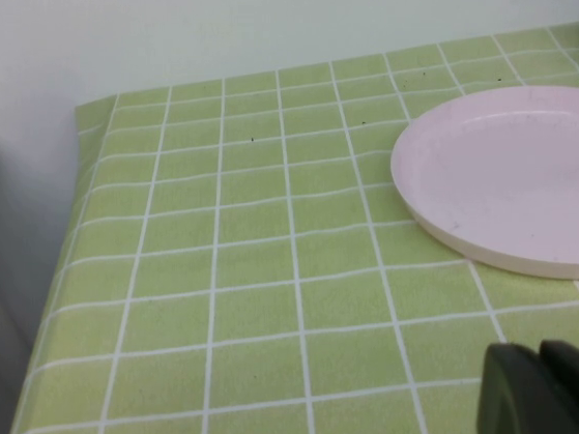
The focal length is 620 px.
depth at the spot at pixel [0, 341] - 725 mm
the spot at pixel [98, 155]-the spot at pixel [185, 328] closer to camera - The spot at pixel [185, 328]
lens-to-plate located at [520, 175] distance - 447 mm
